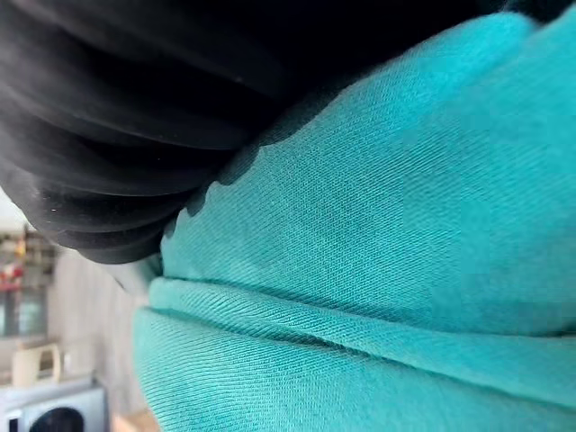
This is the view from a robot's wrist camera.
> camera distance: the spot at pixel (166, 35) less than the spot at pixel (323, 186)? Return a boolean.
True
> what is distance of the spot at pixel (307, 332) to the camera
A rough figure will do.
6 centimetres
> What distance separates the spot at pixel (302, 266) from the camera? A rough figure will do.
6 centimetres
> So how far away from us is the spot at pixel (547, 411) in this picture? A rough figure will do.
7 centimetres
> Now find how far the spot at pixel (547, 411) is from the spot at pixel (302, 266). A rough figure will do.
7 centimetres
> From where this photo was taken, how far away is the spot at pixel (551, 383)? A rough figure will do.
6 centimetres
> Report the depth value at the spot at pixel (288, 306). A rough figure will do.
7 centimetres
